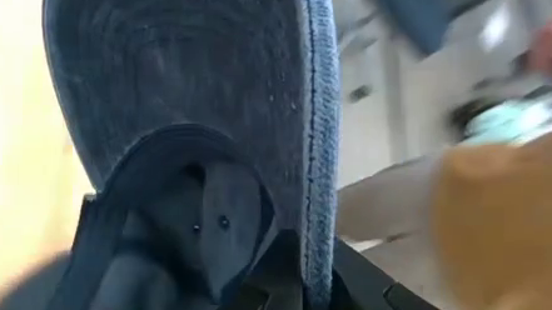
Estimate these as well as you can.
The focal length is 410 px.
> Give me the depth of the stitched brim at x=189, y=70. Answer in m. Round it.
0.16 metres.
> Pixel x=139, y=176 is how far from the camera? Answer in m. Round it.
0.18 metres.
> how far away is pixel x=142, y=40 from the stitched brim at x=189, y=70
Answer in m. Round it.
0.02 metres.
